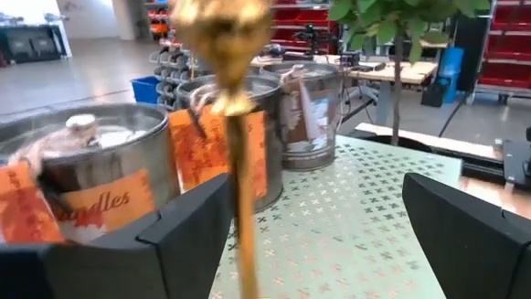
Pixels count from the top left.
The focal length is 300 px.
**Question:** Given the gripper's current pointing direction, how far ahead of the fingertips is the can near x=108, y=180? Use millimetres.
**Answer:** approx. 7 mm

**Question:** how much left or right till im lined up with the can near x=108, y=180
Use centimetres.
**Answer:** 8.4 cm to the left

